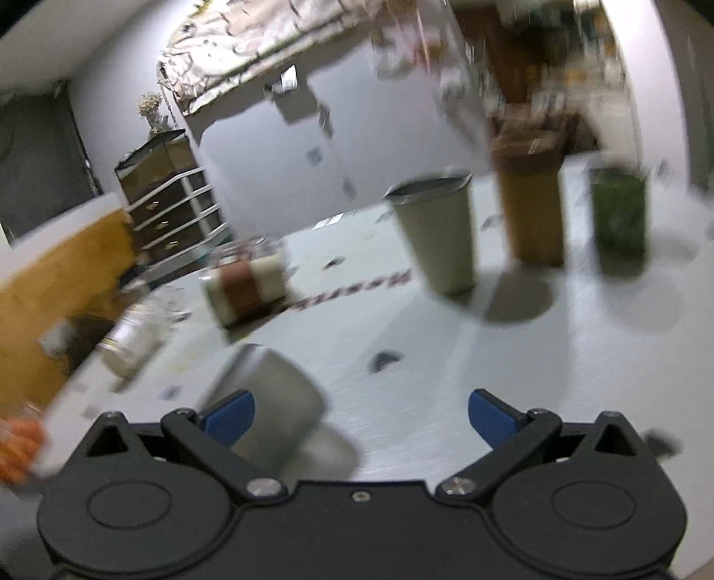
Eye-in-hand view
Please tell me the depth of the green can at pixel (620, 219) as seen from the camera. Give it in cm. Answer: 23.3 centimeters.
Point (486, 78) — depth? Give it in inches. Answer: 97.8 inches.
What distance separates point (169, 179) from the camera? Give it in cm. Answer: 103.5 centimeters.
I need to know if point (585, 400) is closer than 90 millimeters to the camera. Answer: No.
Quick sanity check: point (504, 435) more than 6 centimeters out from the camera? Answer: Yes.
